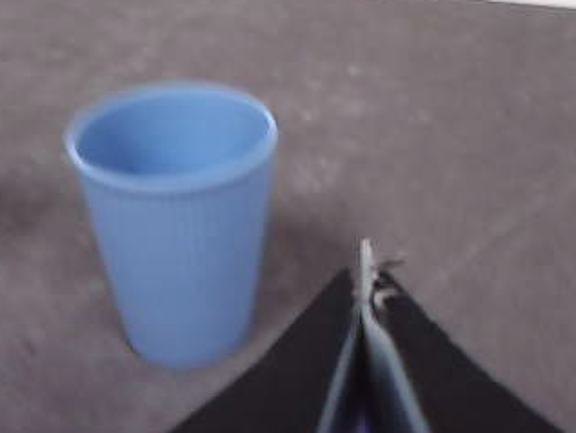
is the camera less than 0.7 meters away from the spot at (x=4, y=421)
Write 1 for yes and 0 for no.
1
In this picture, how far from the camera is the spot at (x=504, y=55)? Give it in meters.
around 0.638 meters
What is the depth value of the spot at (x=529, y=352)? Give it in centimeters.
around 37.6 centimeters
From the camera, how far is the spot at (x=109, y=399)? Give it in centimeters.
around 36.2 centimeters
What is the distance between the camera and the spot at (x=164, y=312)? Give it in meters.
around 0.352 meters
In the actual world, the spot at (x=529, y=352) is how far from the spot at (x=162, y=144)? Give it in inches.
around 7.6 inches
